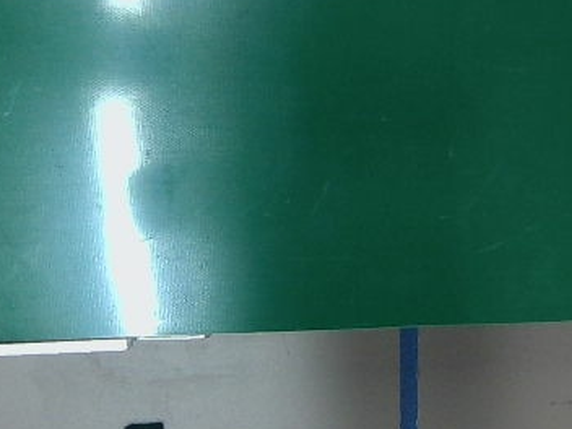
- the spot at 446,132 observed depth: 316 mm
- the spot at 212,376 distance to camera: 421 mm
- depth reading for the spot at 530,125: 314 mm
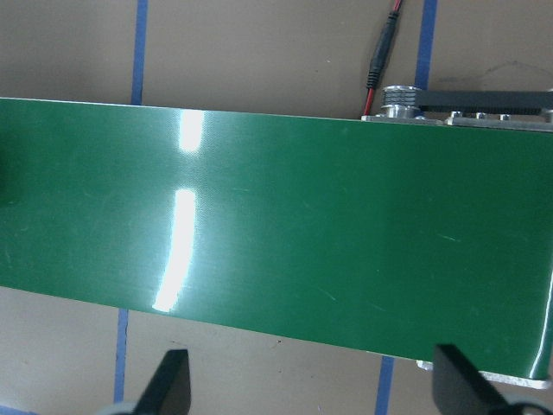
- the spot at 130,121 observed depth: 288 mm
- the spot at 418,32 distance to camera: 309 mm
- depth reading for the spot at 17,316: 403 mm
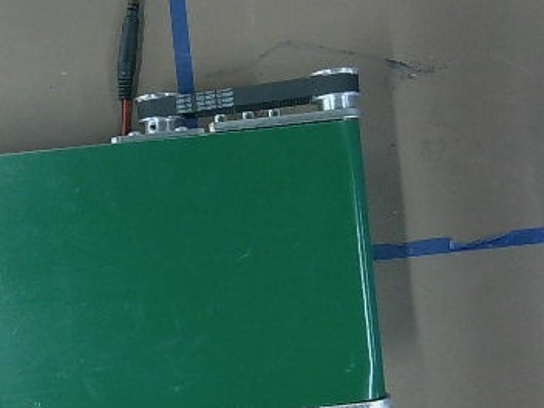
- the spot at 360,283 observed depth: 382 mm
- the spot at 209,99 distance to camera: 390 mm
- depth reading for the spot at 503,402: 459 mm
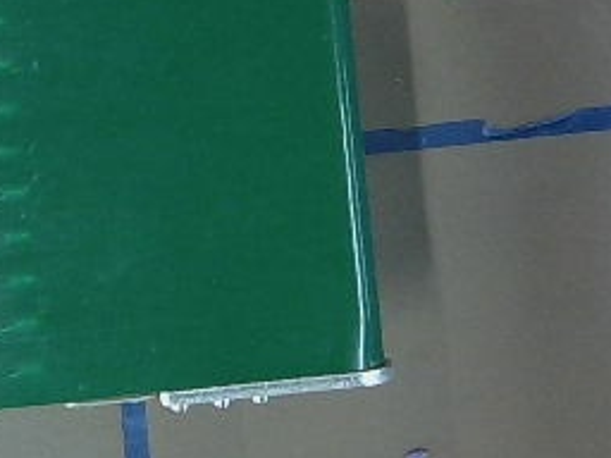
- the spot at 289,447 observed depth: 470 mm
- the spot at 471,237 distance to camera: 472 mm
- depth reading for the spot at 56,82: 367 mm
